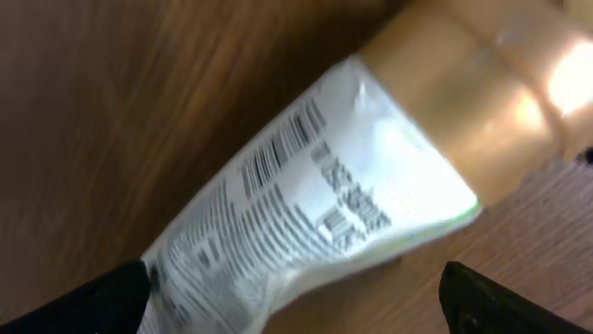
Prompt: How much should the hand move up or down, in its own frame, to line up with the white Pantene tube @ column 412, row 137?
a) 0.049 m up b) 0.049 m down
Response: a

Prompt: How far do the fingertips need to slide left or right to match up with the white Pantene tube @ column 412, row 137?
a) 0.027 m to the left b) 0.027 m to the right
Response: b

